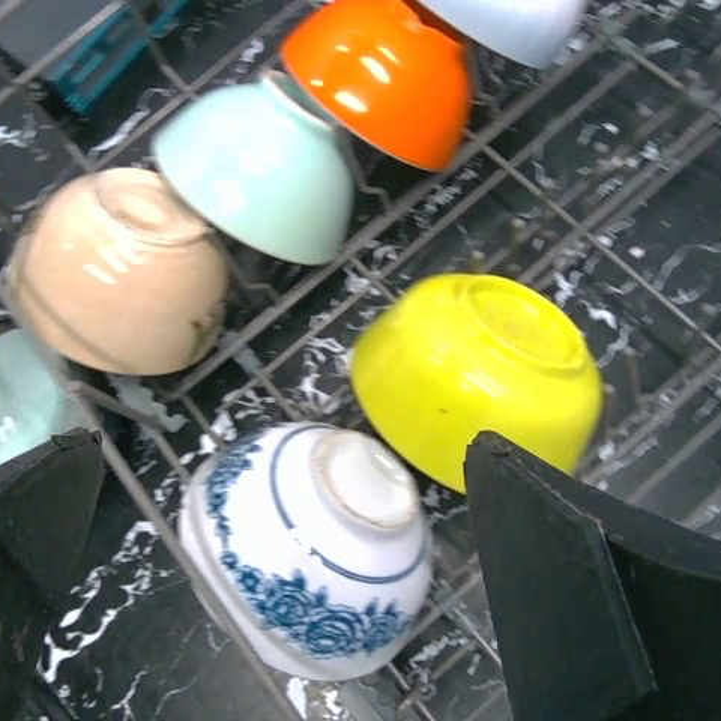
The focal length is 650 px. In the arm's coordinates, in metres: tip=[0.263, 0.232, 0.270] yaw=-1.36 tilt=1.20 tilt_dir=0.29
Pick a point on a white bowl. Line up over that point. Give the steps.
White bowl: at (304, 533)
Spot straight below the gripper: (342, 498)
Offset right in the picture ≈ -0.014 m
Offset up in the picture ≈ -0.013 m
Picture right, in the arm's axes = (cos(yaw), sin(yaw)) = (cos(-1.36), sin(-1.36)) = (0.209, -0.978)
Picture up, in the arm's axes = (-sin(yaw), cos(yaw)) = (0.978, 0.209)
Move = offset right × picture right + offset up × picture up = -0.014 × (0.209, -0.978) + (-0.013) × (0.978, 0.209) = (-0.016, 0.011) m
Target = tip + move = (0.263, 0.232) + (-0.016, 0.011) = (0.247, 0.243) m
Length of the move = √((-0.016)² + 0.011²) = 0.019 m
Lined up to begin with (within 0.02 m)? 0.019 < 0.02, so yes
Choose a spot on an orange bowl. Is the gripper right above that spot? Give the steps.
Orange bowl: at (370, 53)
Spot straight below the gripper: (342, 498)
Offset right in the picture ≈ 0.017 m
Offset up in the picture ≈ 0.227 m
Picture right, in the arm's axes = (cos(yaw), sin(yaw)) = (cos(-1.36), sin(-1.36)) = (0.209, -0.978)
Picture up, in the arm's axes = (-sin(yaw), cos(yaw)) = (0.978, 0.209)
Move = offset right × picture right + offset up × picture up = 0.017 × (0.209, -0.978) + 0.227 × (0.978, 0.209) = (0.226, 0.031) m
Target = tip + move = (0.263, 0.232) + (0.226, 0.031) = (0.489, 0.263) m
Length of the move = √(0.226² + 0.031²) = 0.228 m
Lined up (within 0.02 m)? 0.228 ≥ 0.02, so no
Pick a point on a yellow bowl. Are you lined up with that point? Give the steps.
Yellow bowl: at (472, 361)
Spot straight below the gripper: (342, 498)
Offset right in the picture ≈ 0.052 m
Offset up in the picture ≈ 0.049 m
Picture right, in the arm's axes = (cos(yaw), sin(yaw)) = (cos(-1.36), sin(-1.36)) = (0.209, -0.978)
Picture up, in the arm's axes = (-sin(yaw), cos(yaw)) = (0.978, 0.209)
Move = offset right × picture right + offset up × picture up = 0.052 × (0.209, -0.978) + 0.049 × (0.978, 0.209) = (0.059, -0.041) m
Target = tip + move = (0.263, 0.232) + (0.059, -0.041) = (0.322, 0.191) m
Length of the move = √(0.059² + (-0.041)²) = 0.072 m
Lined up (within 0.02 m)? 0.072 ≥ 0.02, so no
